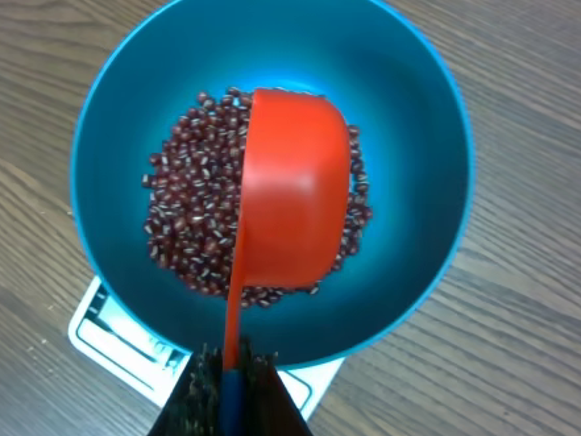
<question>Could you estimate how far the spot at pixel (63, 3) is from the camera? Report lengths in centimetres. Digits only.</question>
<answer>29</answer>
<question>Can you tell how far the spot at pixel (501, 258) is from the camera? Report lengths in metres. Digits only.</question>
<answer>0.27</answer>
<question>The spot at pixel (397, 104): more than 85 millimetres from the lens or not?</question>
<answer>Yes.</answer>
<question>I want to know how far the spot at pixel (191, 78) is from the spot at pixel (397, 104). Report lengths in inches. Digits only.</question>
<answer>4</answer>
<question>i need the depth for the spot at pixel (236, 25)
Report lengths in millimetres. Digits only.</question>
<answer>206</answer>
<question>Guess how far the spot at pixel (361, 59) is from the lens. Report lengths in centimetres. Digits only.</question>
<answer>21</answer>
